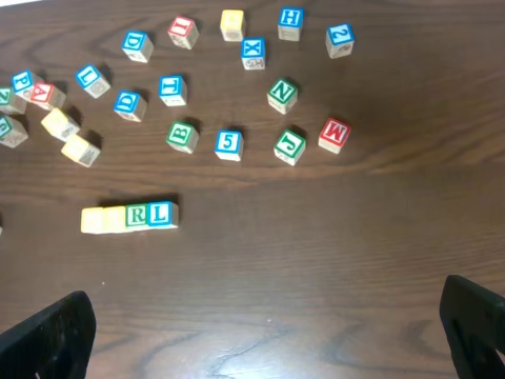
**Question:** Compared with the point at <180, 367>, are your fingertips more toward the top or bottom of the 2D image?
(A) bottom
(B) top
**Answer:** (B) top

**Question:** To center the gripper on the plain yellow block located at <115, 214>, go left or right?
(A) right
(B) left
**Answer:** (B) left

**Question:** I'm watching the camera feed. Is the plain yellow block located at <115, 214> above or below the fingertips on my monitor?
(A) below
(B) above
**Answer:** (B) above

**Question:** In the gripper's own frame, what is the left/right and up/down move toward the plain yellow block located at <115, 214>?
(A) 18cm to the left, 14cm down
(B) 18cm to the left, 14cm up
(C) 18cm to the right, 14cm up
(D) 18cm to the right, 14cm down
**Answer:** (A) 18cm to the left, 14cm down

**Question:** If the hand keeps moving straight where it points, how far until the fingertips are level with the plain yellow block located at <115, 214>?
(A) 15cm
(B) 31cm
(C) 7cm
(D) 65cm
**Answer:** (B) 31cm

